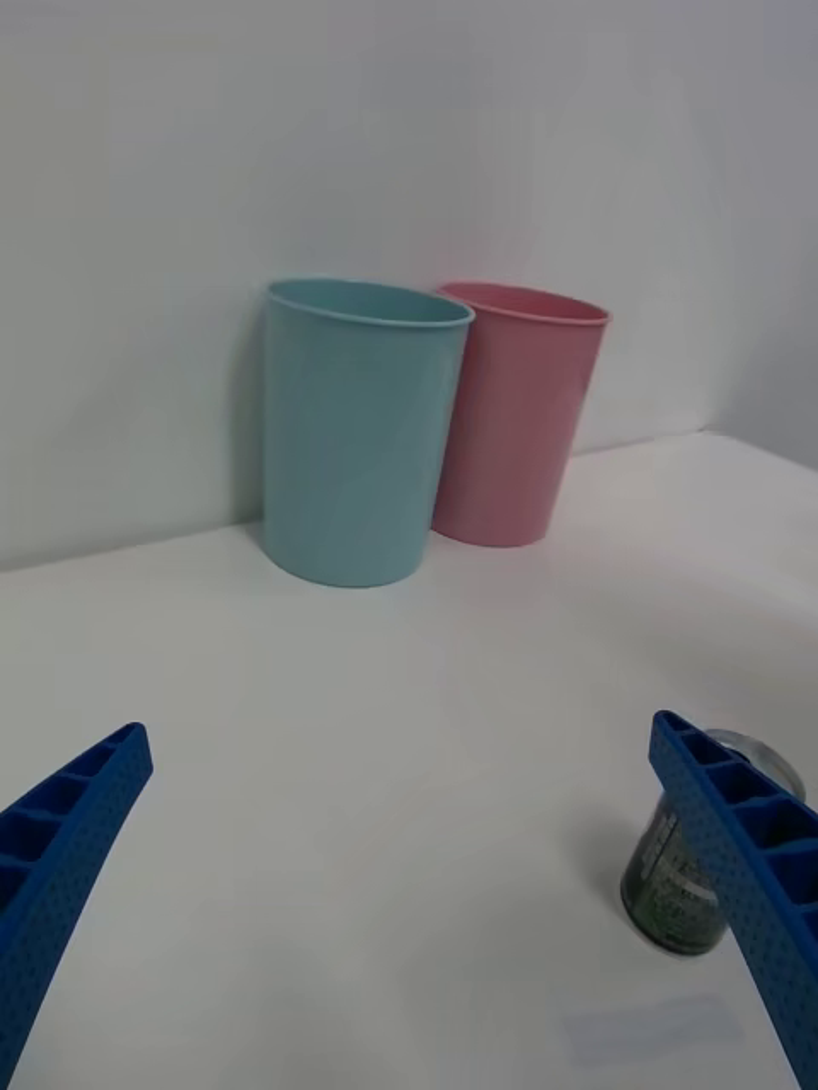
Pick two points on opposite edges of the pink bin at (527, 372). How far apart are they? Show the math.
Actual size: about 26.6 cm
Opposite edges: (517, 545), (525, 287)
Apparent size = sqrt((525 - 517)^2 + (545 - 287)^2) = 258 px
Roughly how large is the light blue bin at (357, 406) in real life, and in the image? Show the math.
Actual size: about 26.6 cm
Opposite edges: (318, 581), (374, 283)
Apparent size = sqrt((374 - 318)^2 + (581 - 283)^2) = 303 px
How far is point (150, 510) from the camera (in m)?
0.585
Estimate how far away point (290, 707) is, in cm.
44.3
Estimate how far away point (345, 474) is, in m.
0.518
